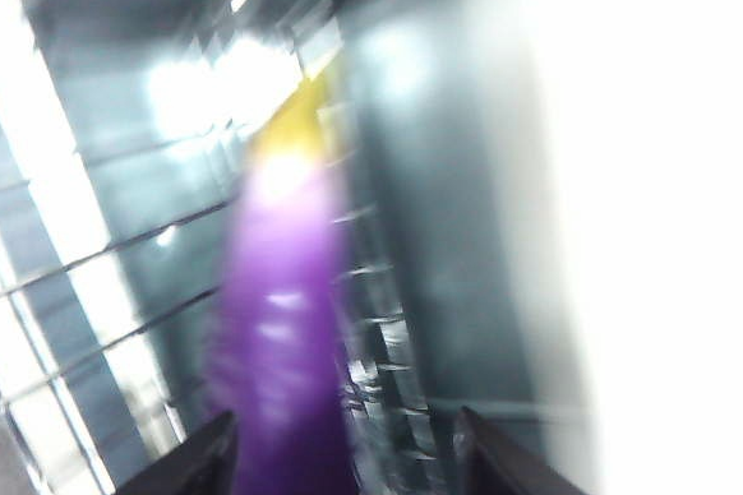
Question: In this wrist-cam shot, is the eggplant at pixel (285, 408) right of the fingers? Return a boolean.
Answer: False

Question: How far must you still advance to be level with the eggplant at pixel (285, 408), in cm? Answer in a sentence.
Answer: Measured along the approach axis, the fingertips are short of the eggplant at pixel (285, 408) by 1.9 centimeters.

